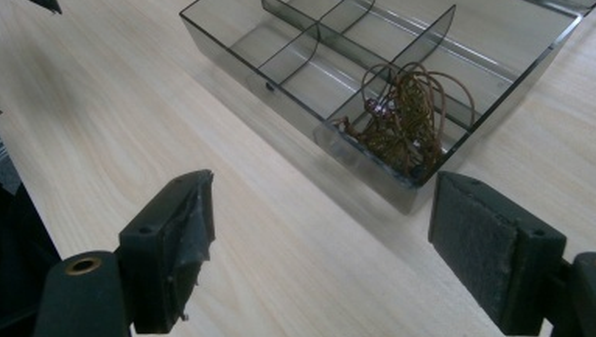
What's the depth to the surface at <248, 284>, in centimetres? 17.2
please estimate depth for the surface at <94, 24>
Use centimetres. 30.6
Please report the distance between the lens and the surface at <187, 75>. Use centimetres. 25.2
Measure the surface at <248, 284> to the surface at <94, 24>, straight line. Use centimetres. 28.6
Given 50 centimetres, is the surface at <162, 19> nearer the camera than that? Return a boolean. True
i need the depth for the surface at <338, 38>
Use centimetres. 21.7
